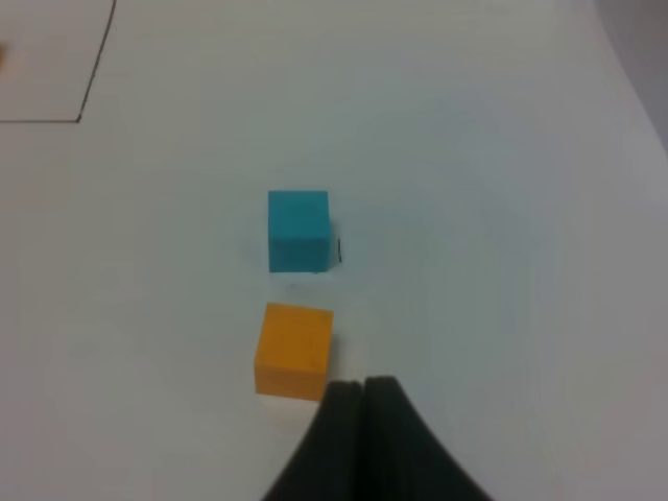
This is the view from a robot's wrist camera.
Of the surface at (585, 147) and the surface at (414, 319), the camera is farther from the surface at (585, 147).
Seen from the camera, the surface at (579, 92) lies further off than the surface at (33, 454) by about 220 millimeters.
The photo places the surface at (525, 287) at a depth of 438 millimeters.
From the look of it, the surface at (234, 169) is 489 millimeters from the camera.
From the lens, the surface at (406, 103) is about 549 millimeters away.
